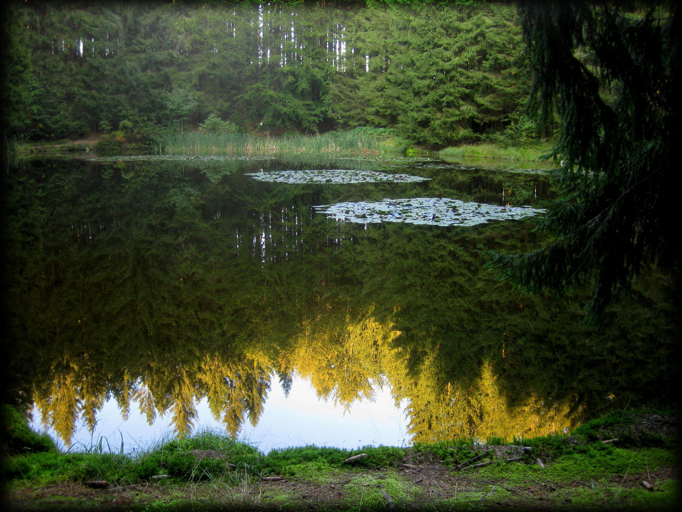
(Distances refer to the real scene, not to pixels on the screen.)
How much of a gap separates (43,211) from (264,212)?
3761mm

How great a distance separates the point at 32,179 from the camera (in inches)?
452

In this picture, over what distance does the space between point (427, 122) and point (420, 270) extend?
19.7m

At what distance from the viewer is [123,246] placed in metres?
5.79

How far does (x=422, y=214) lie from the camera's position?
7.64 m

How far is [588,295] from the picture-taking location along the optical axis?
14.6 feet

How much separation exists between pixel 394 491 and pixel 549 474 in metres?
0.73

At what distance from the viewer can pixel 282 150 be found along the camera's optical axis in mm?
22656

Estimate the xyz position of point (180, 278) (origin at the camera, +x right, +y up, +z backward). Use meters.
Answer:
(-1.74, -0.24, -4.82)

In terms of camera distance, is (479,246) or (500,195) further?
(500,195)

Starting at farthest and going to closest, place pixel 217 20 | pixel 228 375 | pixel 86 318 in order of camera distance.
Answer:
pixel 217 20 → pixel 86 318 → pixel 228 375

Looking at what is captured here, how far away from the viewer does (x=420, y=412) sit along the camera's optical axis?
2.73 metres

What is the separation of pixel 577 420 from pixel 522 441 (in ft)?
1.84

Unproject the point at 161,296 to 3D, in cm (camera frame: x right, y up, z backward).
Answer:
(-175, -39, -434)

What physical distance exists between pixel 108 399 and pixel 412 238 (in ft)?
14.8

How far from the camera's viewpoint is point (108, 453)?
2127mm

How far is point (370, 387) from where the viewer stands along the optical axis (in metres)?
3.01

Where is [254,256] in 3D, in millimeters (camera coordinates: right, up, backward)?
(-1077, -3, -5547)

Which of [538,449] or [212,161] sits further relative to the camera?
[212,161]

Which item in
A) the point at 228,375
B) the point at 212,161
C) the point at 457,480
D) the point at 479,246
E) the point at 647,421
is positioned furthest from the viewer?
the point at 212,161

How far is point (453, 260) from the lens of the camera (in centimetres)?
538

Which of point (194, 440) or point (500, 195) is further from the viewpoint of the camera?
point (500, 195)

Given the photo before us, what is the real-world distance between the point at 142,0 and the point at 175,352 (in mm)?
24655
